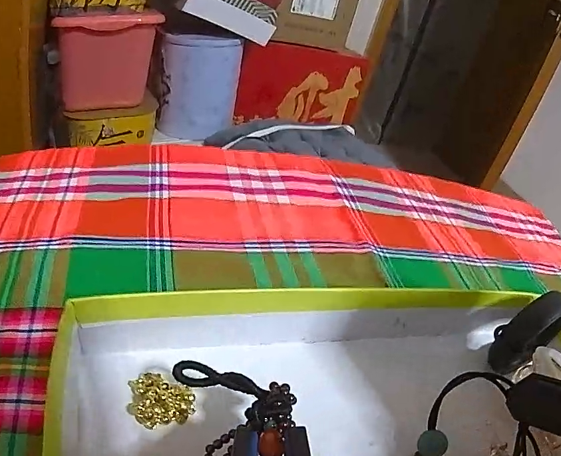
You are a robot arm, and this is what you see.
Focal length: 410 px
**Question:** Which of these is closer to the viewer: the point at (172,100) or the point at (432,138)? Answer in JSON.
**Answer:** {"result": "point at (172,100)"}

**Question:** Which of these is closer to the viewer: the point at (199,240) or the point at (450,211)? Answer in JSON.
**Answer:** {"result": "point at (199,240)"}

**Question:** Which of these is closer to the viewer: the point at (127,18) or the point at (335,156)? Answer in JSON.
**Answer:** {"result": "point at (127,18)"}

**Question:** What's the camera depth reading for the point at (273,443) in cm? Answer in JSON.
**Answer:** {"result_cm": 10.6}

